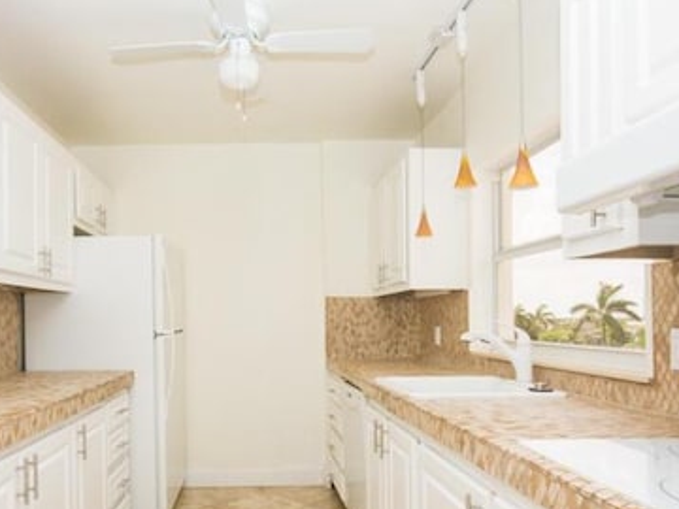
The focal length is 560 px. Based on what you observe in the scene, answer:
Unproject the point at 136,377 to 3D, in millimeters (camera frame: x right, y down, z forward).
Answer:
(-1085, 661, 2816)

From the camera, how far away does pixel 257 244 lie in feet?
12.9

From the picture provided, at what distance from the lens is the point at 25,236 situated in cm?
220

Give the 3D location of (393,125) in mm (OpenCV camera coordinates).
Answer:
(323, -824, 3811)

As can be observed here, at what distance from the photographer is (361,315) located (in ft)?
13.0

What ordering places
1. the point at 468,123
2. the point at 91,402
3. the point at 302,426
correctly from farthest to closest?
1. the point at 302,426
2. the point at 468,123
3. the point at 91,402

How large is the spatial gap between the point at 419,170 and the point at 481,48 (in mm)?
652

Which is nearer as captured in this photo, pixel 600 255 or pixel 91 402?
pixel 600 255

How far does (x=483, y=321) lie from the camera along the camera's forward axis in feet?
9.93

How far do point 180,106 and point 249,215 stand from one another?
0.96m

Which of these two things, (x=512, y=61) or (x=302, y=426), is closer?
(x=512, y=61)

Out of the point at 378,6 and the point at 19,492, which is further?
the point at 378,6

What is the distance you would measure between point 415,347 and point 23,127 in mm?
2792

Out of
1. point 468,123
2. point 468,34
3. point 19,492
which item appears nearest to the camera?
point 19,492

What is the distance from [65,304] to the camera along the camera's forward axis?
2.81 m

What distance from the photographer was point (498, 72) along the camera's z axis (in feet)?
9.14

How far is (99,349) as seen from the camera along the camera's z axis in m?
2.81

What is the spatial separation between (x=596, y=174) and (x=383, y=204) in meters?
2.51

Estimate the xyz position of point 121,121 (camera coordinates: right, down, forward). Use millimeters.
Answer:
(-1370, -828, 3419)

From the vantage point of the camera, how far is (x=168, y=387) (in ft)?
9.69

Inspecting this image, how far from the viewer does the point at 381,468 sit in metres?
2.19

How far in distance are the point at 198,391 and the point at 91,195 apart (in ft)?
4.96

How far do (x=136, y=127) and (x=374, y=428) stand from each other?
2440 millimetres
